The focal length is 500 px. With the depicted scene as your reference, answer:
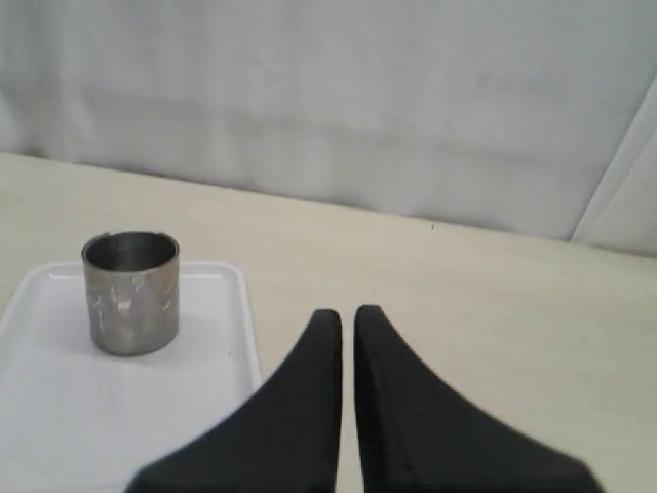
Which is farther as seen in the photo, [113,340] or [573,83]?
[573,83]

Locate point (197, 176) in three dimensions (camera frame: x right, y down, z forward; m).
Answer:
(-0.195, -0.075, 0.763)

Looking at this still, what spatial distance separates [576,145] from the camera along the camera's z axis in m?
0.675

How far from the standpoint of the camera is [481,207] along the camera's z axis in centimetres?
73.0

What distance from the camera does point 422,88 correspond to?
66.6cm

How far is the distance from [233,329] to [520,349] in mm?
276

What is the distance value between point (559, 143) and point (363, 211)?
0.277 metres

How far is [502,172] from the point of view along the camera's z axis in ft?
2.300

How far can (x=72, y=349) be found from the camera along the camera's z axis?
1.361 feet

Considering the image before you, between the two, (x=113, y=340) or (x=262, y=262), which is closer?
(x=113, y=340)

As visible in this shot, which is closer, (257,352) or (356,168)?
(257,352)

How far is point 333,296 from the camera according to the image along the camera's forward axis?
529mm

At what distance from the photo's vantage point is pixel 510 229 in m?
0.742

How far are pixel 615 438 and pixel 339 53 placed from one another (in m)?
0.514

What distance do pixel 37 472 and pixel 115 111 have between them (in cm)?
53.6

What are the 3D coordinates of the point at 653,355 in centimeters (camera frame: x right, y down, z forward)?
(32.9, 13.1, 51.5)

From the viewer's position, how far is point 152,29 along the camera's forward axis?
0.676 meters

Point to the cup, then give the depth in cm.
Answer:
(131, 293), 38.7 cm
